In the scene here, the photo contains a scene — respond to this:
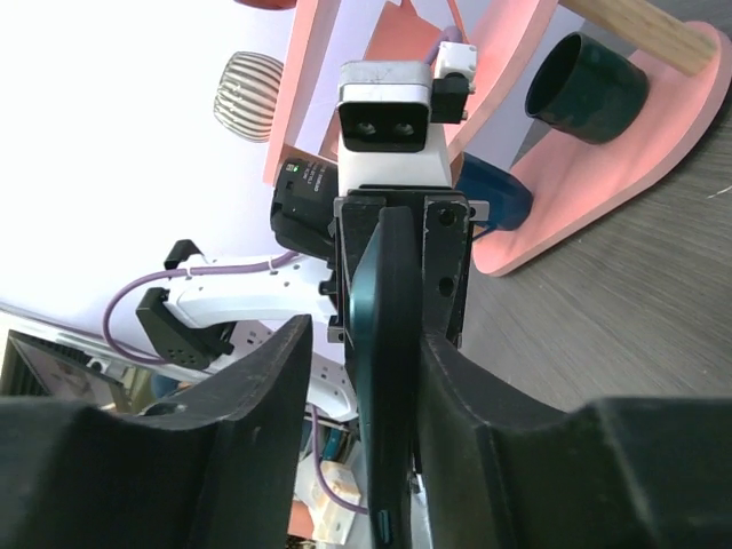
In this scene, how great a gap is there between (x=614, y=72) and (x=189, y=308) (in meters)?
0.47

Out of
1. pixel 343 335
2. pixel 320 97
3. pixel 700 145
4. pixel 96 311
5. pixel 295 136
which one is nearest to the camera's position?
pixel 343 335

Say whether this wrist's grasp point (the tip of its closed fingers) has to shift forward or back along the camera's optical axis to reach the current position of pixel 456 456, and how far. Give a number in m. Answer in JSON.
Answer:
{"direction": "back", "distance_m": 0.079}

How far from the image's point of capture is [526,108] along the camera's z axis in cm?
48.3

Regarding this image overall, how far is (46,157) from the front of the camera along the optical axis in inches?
29.42

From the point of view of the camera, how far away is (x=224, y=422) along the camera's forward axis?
61 mm

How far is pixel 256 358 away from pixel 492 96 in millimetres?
339

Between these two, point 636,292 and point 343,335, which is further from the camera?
point 636,292

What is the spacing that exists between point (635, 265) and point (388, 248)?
362 millimetres

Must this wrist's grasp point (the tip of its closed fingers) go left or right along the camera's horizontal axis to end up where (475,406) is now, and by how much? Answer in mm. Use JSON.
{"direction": "right", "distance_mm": 21}

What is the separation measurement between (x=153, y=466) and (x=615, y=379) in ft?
1.38

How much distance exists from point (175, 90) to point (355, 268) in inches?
25.85

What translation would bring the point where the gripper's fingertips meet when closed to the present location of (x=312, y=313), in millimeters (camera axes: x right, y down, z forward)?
(-46, 17, 248)

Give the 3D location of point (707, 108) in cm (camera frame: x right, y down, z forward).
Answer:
(28.0, -13.7, 36.5)

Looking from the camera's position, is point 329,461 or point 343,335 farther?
point 329,461

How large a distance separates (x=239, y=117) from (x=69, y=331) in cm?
62.2

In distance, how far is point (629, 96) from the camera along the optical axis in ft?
1.40

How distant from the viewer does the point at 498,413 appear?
7.1 centimetres

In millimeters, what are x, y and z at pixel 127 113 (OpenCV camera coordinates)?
(-394, -263, 727)

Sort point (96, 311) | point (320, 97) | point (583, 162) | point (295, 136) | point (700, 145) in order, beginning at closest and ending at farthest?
point (700, 145), point (583, 162), point (295, 136), point (320, 97), point (96, 311)

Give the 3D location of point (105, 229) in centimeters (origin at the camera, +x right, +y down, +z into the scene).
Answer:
(-47.5, -8.1, 80.5)

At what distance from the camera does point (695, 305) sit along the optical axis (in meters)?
0.34

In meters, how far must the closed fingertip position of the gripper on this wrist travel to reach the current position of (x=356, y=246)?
0.07

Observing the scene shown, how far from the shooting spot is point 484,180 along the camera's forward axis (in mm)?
547

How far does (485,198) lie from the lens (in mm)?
551

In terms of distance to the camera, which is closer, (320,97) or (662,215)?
(662,215)

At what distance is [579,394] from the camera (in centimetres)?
42.0
